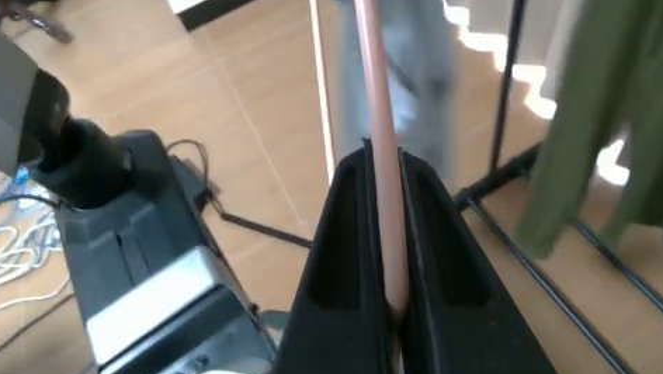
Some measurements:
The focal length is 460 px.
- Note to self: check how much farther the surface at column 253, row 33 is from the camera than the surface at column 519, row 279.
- About 0.717 m
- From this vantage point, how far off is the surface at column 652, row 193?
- About 0.560 m
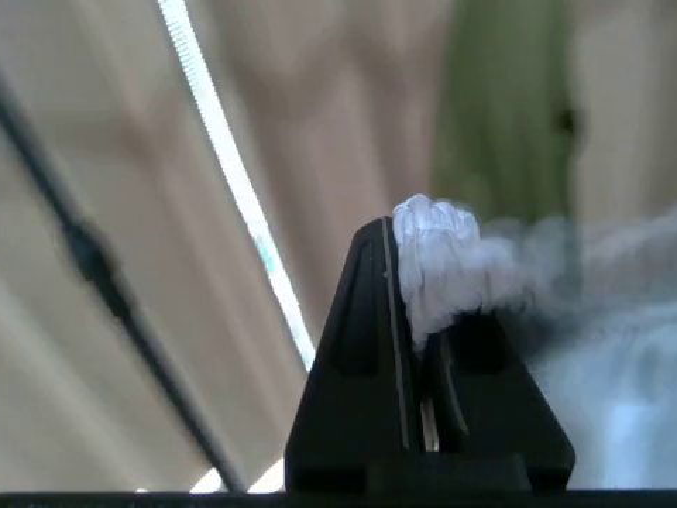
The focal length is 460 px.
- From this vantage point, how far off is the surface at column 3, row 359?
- About 0.808 m
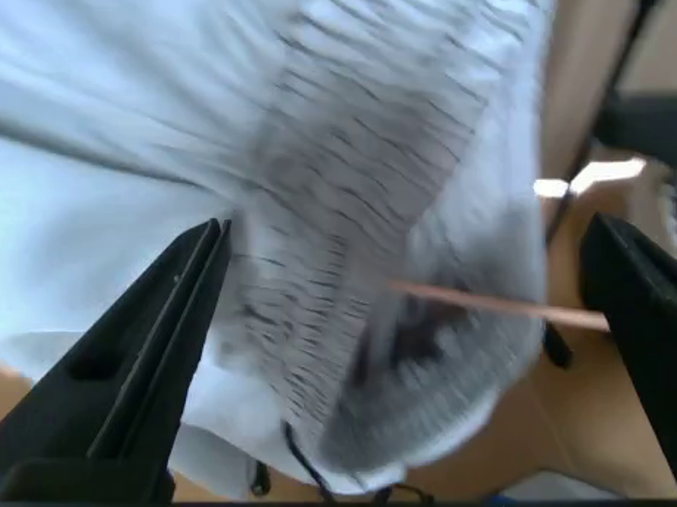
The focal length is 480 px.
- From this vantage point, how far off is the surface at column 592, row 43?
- About 0.907 m
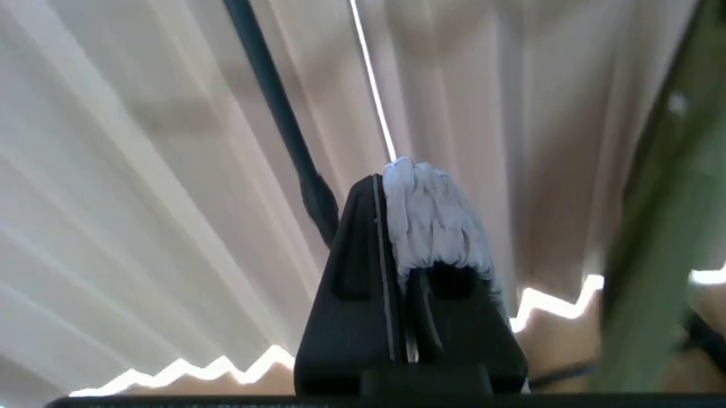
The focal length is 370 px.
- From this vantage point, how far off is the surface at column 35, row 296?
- About 0.864 m
